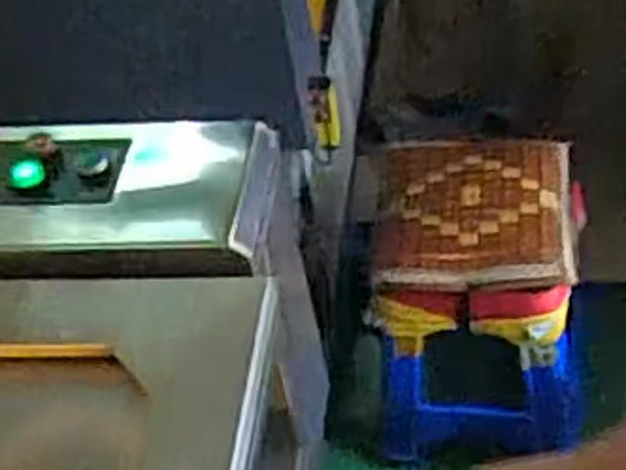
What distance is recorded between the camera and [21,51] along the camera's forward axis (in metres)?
1.65

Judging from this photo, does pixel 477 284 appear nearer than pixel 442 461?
Yes

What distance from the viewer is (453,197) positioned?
1.61m

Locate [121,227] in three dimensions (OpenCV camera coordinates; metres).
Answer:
(-0.337, -0.011, 1.924)

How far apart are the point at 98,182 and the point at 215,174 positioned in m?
0.97

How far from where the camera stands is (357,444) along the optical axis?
1.82 meters

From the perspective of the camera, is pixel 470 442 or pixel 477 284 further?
pixel 470 442

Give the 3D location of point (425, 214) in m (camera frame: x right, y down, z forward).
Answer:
(0.171, -0.031, 1.597)

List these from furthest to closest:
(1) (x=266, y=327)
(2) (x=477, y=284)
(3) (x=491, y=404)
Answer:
(3) (x=491, y=404)
(2) (x=477, y=284)
(1) (x=266, y=327)

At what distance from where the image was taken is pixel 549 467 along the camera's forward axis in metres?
0.54

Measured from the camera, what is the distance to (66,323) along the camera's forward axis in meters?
0.87

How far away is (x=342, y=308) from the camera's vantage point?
164.8 cm

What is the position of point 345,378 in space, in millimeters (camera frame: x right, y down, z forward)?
(56, 242, 1765)

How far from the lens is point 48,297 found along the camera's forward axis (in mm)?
885

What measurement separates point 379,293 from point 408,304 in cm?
5.2

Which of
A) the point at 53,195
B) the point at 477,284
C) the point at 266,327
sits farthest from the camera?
the point at 477,284

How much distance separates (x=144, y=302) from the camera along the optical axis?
2.838ft

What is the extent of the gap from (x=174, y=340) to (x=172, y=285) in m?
0.05

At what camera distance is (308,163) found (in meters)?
1.65

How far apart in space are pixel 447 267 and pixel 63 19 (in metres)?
0.66

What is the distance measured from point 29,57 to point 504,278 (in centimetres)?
79.1

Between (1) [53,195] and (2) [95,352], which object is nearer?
(2) [95,352]

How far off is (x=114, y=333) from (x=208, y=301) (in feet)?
0.26
